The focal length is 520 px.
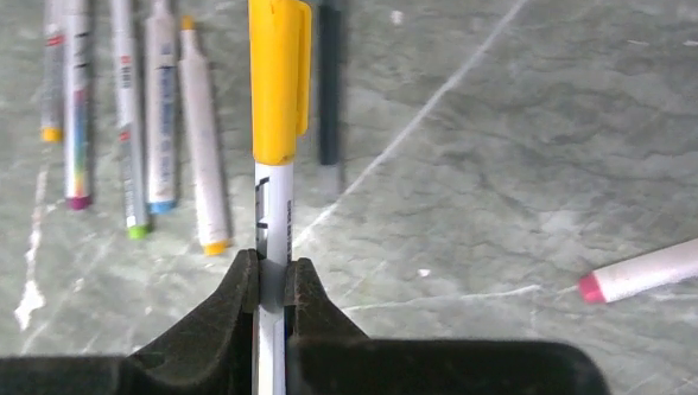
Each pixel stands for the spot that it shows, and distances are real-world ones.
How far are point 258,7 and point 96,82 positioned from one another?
17.4 cm

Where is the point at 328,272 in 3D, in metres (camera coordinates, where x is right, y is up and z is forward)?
(-0.010, -0.035, 0.243)

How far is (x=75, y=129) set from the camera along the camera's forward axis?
25.2 cm

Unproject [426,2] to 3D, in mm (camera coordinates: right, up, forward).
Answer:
(30, 76, 205)

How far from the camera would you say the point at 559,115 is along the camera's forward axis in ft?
0.665

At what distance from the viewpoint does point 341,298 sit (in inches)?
9.61

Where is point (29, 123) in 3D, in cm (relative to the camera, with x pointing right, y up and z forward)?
(-17.8, 4.1, 27.0)

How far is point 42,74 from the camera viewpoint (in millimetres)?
260

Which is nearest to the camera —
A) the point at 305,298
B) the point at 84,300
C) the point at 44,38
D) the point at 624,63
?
the point at 305,298

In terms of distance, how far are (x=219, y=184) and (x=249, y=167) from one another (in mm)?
18

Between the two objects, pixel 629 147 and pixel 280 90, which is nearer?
pixel 280 90

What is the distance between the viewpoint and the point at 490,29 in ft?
0.662

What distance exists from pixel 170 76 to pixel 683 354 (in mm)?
245

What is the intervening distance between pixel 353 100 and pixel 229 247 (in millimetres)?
96

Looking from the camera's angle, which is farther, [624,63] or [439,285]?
[439,285]

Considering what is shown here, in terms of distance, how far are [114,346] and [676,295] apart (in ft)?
0.918

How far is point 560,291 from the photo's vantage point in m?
0.218

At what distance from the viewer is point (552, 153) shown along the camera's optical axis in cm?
20.7

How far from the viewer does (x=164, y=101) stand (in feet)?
0.776

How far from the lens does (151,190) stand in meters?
0.249

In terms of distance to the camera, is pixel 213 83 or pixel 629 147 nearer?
pixel 629 147

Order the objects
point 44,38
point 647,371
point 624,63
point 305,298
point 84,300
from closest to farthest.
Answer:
point 305,298 → point 624,63 → point 647,371 → point 44,38 → point 84,300

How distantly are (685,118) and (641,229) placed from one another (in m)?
0.043
